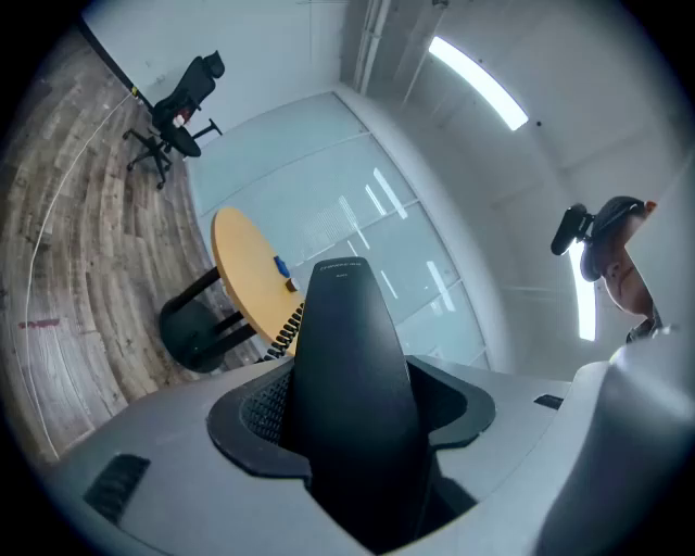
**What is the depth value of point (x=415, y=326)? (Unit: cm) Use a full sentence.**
Point (x=415, y=326) lies at roughly 169.8 cm from the camera.

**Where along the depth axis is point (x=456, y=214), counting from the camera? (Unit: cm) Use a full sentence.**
Along the camera's viewing axis, point (x=456, y=214) is 181.1 cm out.

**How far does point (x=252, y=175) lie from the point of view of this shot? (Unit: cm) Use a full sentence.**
The camera is separated from point (x=252, y=175) by 151.8 cm.

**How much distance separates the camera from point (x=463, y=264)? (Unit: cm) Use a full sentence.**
In camera coordinates, point (x=463, y=264) has a depth of 180.2 cm.

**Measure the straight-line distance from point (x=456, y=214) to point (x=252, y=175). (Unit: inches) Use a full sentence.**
Measured point to point, point (x=456, y=214) and point (x=252, y=175) are 98.3 in apart.

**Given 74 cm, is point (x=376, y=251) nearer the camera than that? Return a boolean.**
false

